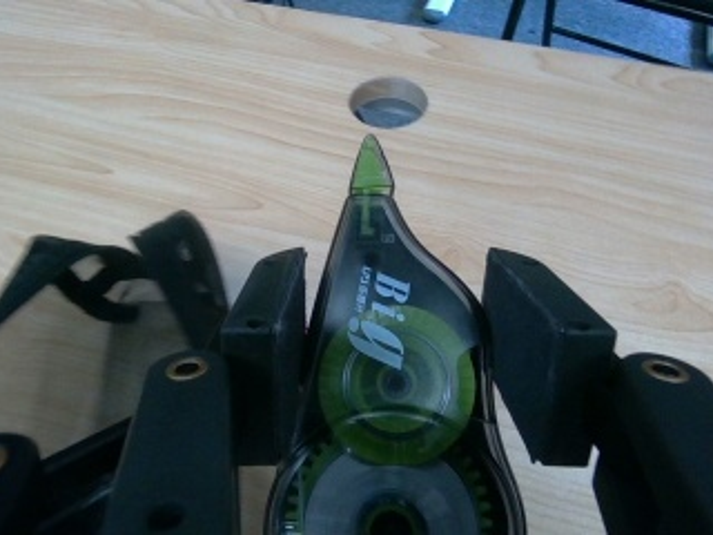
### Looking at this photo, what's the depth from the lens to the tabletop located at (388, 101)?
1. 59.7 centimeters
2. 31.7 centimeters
2.

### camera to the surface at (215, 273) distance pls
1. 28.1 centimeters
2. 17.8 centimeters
2.

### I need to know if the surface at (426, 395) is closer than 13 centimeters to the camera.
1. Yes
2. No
1.

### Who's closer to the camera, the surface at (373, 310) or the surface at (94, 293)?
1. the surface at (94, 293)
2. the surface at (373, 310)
2.

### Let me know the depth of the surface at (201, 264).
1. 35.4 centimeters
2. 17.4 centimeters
2.

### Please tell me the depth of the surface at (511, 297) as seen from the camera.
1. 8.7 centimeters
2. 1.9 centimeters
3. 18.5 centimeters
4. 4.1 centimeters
1.

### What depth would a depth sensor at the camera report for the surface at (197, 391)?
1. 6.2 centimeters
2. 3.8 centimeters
1.

